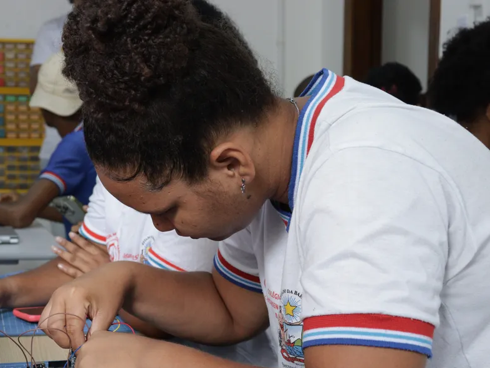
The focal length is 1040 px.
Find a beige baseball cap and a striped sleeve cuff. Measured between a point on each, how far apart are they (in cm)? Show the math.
Beige baseball cap: pixel (55, 89), depth ~ 333.2 cm
Striped sleeve cuff: pixel (369, 331), depth ~ 139.7 cm
Gap in the image plane ~ 83.2 cm
Depth gap = 333.2 - 139.7 = 193.5 cm
Distance = sqrt(gap in the image plane**2 + depth gap**2) = sqrt(83.2**2 + 193.5**2) = 210.6 cm
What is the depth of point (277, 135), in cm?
159.4
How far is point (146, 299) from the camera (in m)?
1.922
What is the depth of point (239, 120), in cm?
154.6
